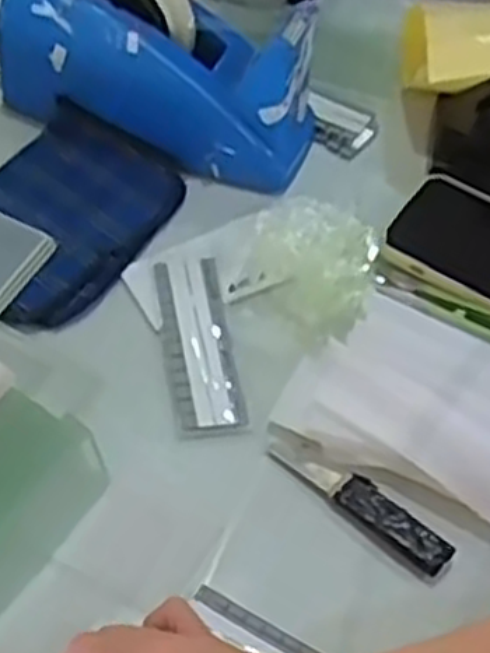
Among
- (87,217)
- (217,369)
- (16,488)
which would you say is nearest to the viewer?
(16,488)

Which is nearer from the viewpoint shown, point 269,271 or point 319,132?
point 269,271

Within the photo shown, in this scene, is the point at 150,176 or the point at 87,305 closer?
the point at 87,305

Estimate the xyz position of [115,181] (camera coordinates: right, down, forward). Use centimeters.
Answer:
(-8.8, -9.6, 67.8)

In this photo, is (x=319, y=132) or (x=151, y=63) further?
(x=319, y=132)

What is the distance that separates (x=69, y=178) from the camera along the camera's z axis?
2.227 ft

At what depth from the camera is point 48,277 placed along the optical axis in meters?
0.617

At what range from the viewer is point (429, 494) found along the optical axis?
552 millimetres

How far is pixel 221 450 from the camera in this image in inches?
21.91

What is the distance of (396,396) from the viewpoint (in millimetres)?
556

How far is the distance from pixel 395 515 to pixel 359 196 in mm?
265

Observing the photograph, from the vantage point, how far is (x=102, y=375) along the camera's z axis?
0.588 meters

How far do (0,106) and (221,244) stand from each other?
20.3 cm

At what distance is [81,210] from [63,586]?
268mm

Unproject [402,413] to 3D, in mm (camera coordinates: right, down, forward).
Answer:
(87, 49, 553)

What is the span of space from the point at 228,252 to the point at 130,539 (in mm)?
219

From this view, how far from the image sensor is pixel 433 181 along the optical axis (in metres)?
0.695

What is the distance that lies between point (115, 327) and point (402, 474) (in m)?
0.196

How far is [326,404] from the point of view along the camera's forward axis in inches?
22.04

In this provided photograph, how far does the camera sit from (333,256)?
598 millimetres

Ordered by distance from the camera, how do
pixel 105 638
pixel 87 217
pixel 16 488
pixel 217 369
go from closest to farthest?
pixel 105 638
pixel 16 488
pixel 217 369
pixel 87 217

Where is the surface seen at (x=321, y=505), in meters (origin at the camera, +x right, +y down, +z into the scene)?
(0.042, 0.099, 0.542)

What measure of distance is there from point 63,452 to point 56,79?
0.943 ft
